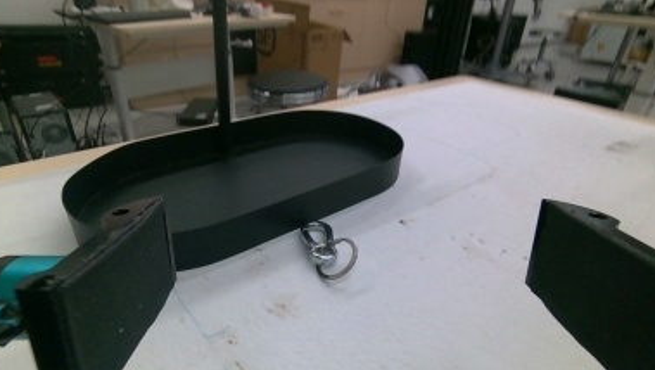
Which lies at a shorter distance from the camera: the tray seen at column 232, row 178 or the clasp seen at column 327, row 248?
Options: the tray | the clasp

the clasp

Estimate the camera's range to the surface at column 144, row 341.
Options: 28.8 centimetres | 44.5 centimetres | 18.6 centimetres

18.6 centimetres

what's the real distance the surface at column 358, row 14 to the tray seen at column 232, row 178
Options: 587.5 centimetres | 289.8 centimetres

289.8 centimetres

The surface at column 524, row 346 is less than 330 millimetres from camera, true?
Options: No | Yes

Yes

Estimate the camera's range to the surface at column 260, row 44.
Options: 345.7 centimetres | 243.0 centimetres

243.0 centimetres

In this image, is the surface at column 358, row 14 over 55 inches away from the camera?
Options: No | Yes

Yes

